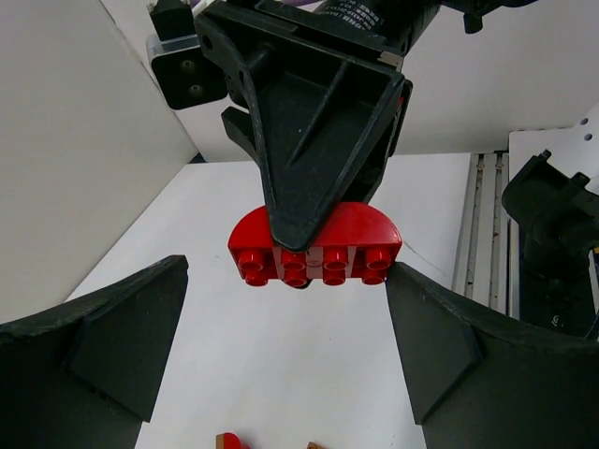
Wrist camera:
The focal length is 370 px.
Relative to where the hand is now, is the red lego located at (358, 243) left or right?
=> Right
